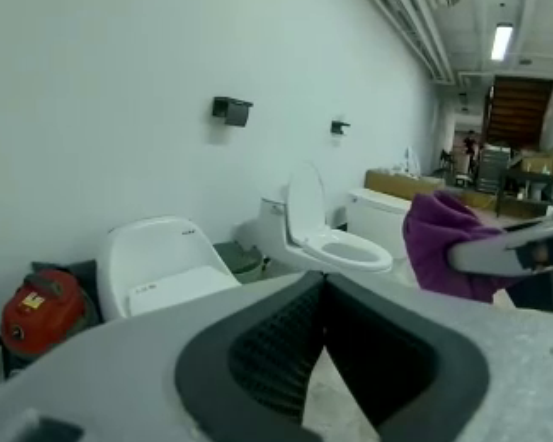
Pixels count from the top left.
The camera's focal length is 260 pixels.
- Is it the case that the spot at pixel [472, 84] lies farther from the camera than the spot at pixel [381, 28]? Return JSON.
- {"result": true}
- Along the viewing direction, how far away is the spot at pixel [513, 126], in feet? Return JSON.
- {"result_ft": 12.5}
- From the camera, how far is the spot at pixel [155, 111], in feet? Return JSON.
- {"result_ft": 3.3}
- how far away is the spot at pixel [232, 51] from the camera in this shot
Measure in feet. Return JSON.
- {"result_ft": 3.7}
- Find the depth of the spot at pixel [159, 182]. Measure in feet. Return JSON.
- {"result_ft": 3.8}
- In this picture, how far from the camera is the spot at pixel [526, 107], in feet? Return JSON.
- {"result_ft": 11.2}
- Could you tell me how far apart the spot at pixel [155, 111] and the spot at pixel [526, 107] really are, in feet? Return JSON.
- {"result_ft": 21.0}
